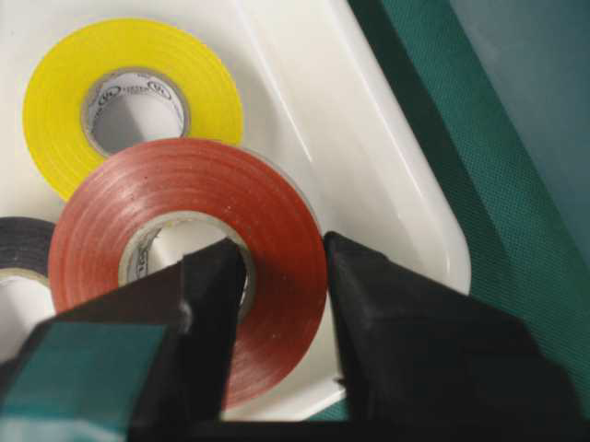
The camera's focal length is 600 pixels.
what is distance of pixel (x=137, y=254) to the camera ~15.0 cm.
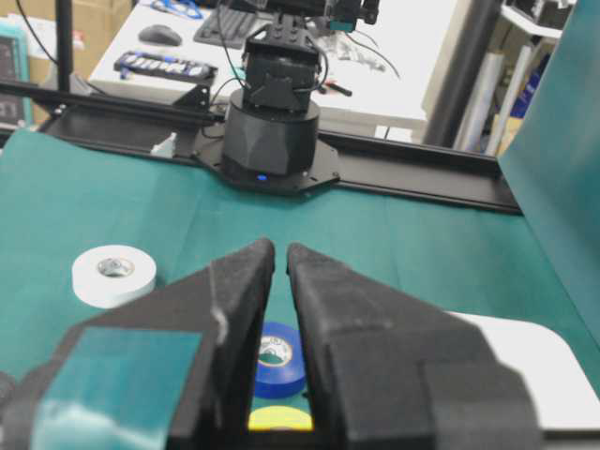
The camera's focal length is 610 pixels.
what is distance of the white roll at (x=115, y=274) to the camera ~58.8 cm.
